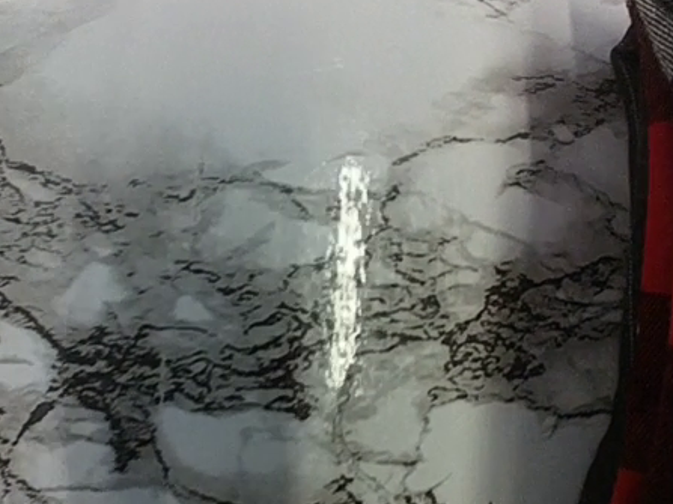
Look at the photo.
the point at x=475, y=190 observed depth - 11.4 centimetres
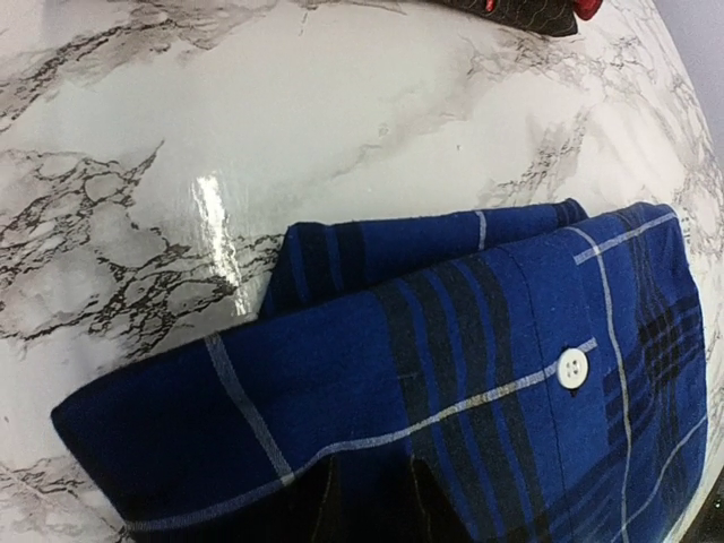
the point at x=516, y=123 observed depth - 16.3 centimetres
